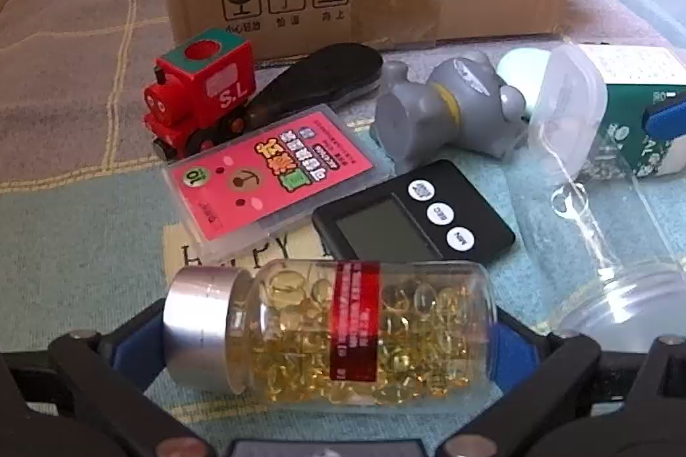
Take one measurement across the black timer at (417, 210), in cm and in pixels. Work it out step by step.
Physical size ~ 7.4 cm
Edge pixels: (317, 209), (495, 212)
Size in the image = sqrt((495 - 317)**2 + (212 - 209)**2) = 178 px
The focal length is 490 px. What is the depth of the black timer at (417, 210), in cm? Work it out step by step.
Distance = focal length * physical size / size in the image = 490 * 7.4 / 178 = 20.4 cm
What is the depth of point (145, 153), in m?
0.233
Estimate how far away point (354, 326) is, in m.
0.124
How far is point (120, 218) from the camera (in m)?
0.205
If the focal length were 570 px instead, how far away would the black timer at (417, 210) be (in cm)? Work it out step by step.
Distance = focal length * physical size / size in the image = 570 * 7.4 / 178 = 23.7 cm
